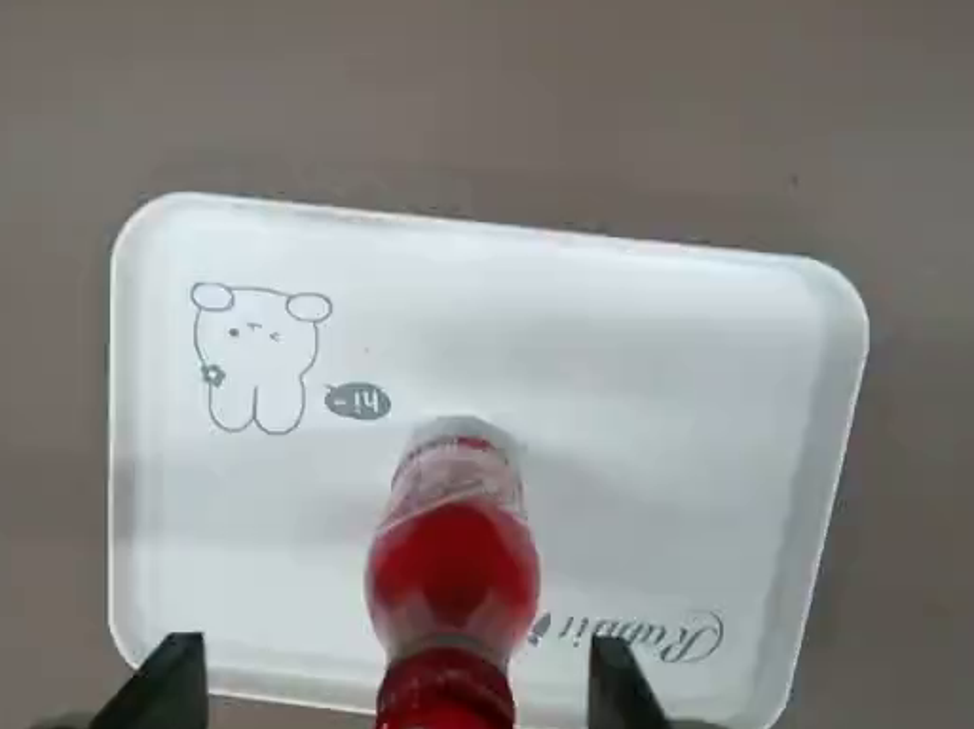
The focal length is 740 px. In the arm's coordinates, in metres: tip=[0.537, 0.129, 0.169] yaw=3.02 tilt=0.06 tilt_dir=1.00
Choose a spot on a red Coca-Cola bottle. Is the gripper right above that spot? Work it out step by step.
Red Coca-Cola bottle: pixel (450, 583)
Going straight down, the gripper lands at: (401, 653)
Gap right in the picture: about 0.010 m
Gap up in the picture: about 0.003 m
Picture right, in the arm's axes = (cos(yaw), sin(yaw)) = (cos(3.02), sin(3.02)) = (-0.993, 0.121)
Picture up, in the arm's axes = (-sin(yaw), cos(yaw)) = (-0.121, -0.993)
Move = gap right * picture right + gap up * picture up = 0.010 * (-0.993, 0.121) + 0.003 * (-0.121, -0.993) = (-0.010, -0.002) m
Goal = tip + move = (0.537, 0.129) + (-0.010, -0.002) = (0.527, 0.127) m
Length of the move = sqrt((-0.010)^2 + (-0.002)^2) = 0.010 m
Lined up (within 0.02 m)? 0.010 < 0.02, so yes
